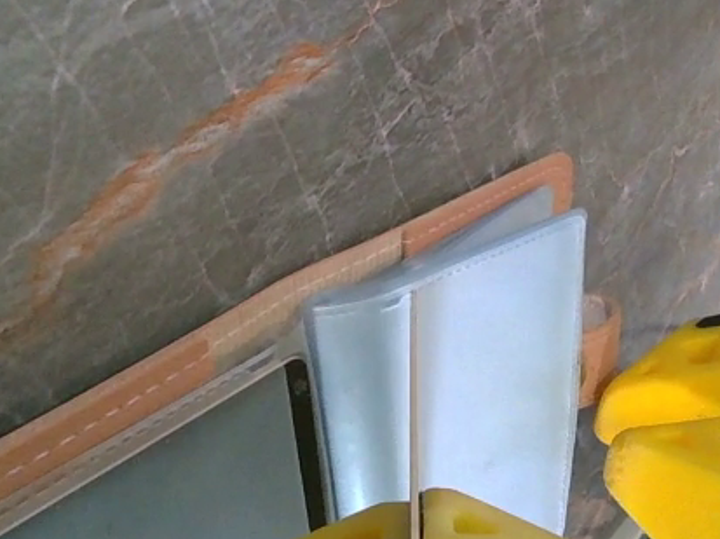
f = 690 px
Q: Distance, the point at [182, 9] to the point at [543, 159] in millimetres? Use a full sentence.
A: The distance of the point at [182, 9] from the point at [543, 159] is about 96 mm.
Q: depth of the point at [51, 217]
Give it in millimetres. Use a full sentence.
A: Along the camera's viewing axis, the point at [51, 217] is 84 mm out.
Q: Which object lies further away from the lens, the point at [543, 159] or the sleeves at pixel [487, 363]? Use a full sentence.
A: Of the point at [543, 159] and the sleeves at pixel [487, 363], the one farther from the camera is the point at [543, 159].
Q: Give the depth of the point at [96, 388] relative to the camera. Give it in millimetres. Use a full sentence.
A: The scene depth at the point at [96, 388] is 94 mm.
Q: Let me know whether the point at [459, 417] is farther from the camera than 55 mm. Answer yes or no.
A: Yes.
Q: So is the point at [408, 522] further from the camera than 40 mm, would you say? Answer yes or no.
A: Yes.
